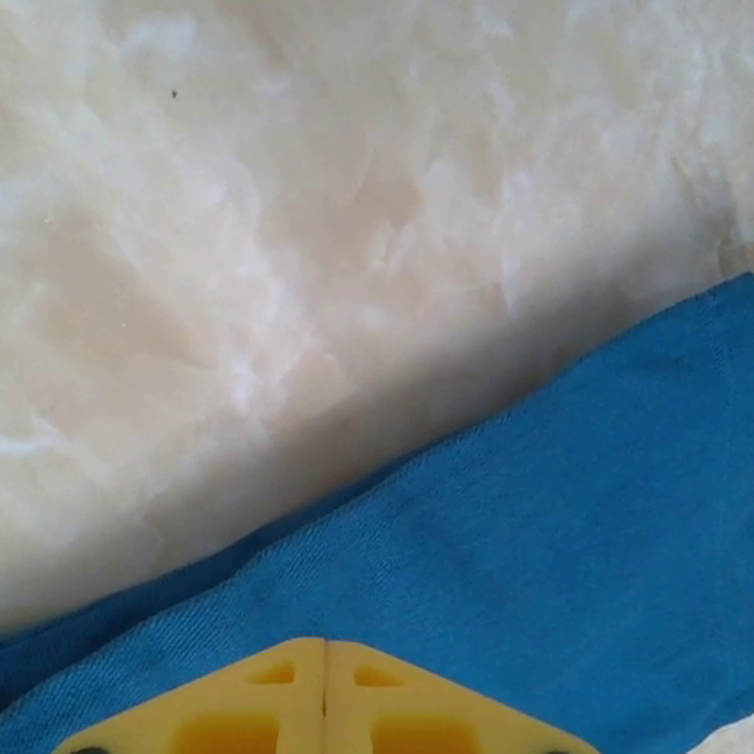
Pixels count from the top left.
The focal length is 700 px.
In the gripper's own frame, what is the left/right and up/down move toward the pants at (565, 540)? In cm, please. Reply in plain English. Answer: Go 8.0 cm to the right and 6.7 cm down.
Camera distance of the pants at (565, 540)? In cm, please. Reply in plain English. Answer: 23.5 cm.
